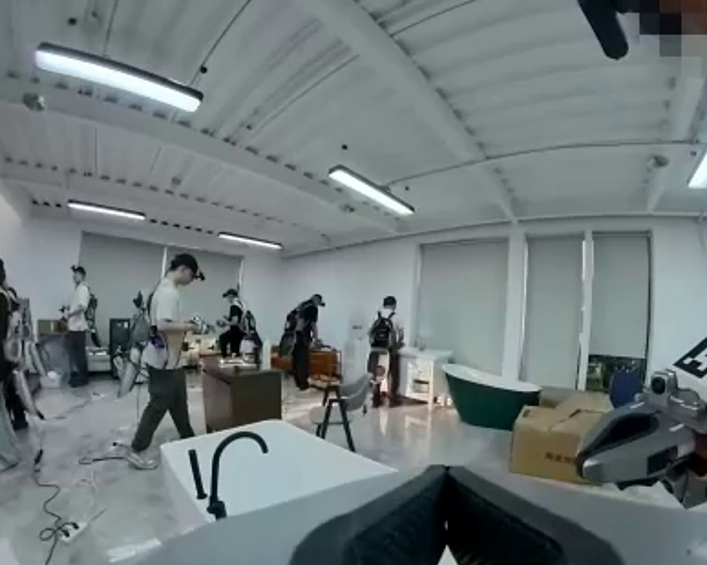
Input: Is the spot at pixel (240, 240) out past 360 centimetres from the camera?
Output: yes
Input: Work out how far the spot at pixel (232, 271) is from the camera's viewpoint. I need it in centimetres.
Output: 580 centimetres
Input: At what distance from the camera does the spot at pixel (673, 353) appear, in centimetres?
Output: 174 centimetres
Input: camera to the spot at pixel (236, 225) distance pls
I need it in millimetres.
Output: 5378 millimetres
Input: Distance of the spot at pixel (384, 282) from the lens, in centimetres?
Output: 487 centimetres
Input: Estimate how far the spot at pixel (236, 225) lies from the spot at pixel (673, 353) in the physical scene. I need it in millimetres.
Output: 7097 millimetres
